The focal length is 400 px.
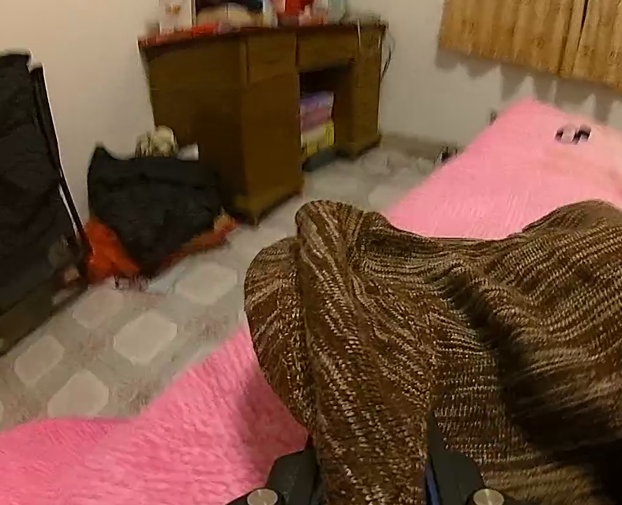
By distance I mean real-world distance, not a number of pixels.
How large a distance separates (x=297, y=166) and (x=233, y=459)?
157.2 cm

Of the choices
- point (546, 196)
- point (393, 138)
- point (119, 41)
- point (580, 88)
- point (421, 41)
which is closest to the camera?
point (546, 196)

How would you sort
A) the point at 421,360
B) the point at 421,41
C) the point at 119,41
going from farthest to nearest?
the point at 421,41, the point at 119,41, the point at 421,360

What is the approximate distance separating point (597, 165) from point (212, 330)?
1.035 meters

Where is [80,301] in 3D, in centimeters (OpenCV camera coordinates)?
(-83.5, 13.7, 125.0)

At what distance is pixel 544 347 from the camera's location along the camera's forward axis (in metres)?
0.114

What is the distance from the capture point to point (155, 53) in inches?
54.92

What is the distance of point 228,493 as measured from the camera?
0.490ft

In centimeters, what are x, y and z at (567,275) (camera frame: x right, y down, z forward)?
(9.9, 0.6, 13.2)

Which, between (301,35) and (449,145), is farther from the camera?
(449,145)

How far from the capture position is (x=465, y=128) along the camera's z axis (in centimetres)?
199.9

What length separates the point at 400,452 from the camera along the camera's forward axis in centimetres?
8.1

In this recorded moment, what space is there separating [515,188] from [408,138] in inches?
75.38

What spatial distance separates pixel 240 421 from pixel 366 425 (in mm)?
116

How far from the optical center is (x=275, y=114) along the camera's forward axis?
4.776 ft

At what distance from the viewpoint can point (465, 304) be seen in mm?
141

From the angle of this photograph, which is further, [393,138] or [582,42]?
[393,138]

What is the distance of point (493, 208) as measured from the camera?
0.374m

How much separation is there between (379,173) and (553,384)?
194.7 cm

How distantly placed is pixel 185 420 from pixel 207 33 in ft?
4.597

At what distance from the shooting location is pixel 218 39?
1.226m

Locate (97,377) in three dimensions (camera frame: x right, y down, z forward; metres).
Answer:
(-0.620, 0.321, 0.972)

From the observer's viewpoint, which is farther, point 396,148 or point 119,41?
point 396,148
